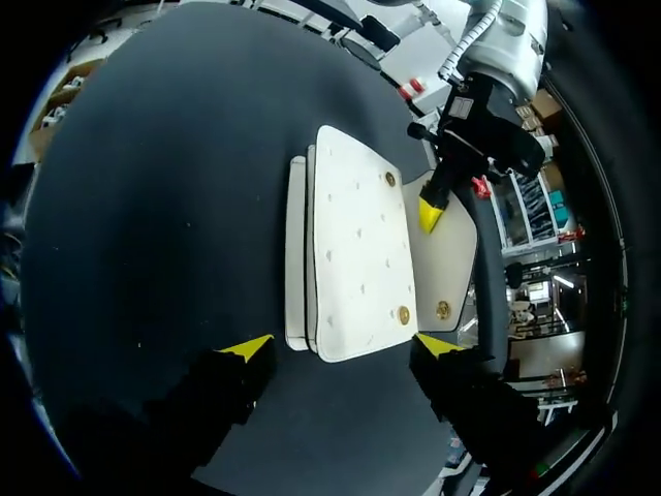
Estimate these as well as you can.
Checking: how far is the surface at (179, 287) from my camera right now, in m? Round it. 0.13 metres
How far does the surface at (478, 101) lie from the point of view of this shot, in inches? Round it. 5 inches
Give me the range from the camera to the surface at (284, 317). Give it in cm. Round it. 18 centimetres
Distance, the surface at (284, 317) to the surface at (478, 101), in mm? 269 millimetres
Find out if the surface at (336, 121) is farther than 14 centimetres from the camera yes
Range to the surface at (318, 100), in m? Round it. 0.27 metres
